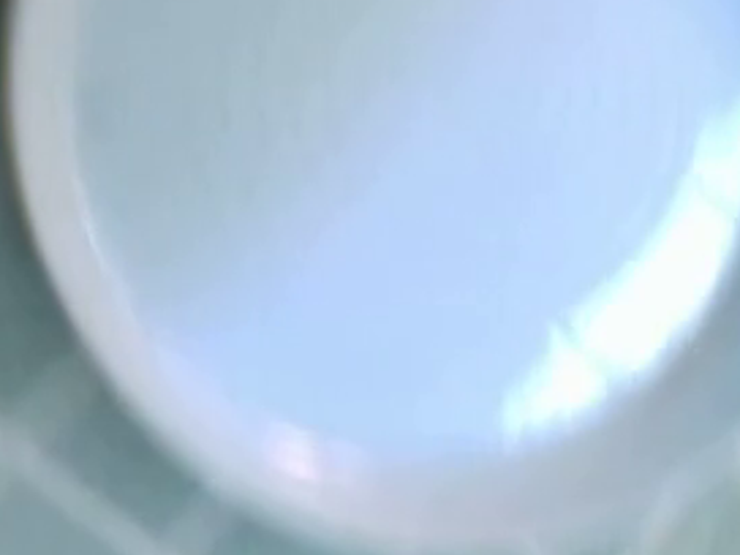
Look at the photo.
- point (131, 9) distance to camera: 32.6 cm
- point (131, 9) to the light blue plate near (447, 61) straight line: 6.9 cm
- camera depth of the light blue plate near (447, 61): 35.3 cm
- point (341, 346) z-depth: 34.8 cm
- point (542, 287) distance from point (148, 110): 9.8 cm
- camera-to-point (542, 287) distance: 36.7 cm
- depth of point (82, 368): 33.8 cm
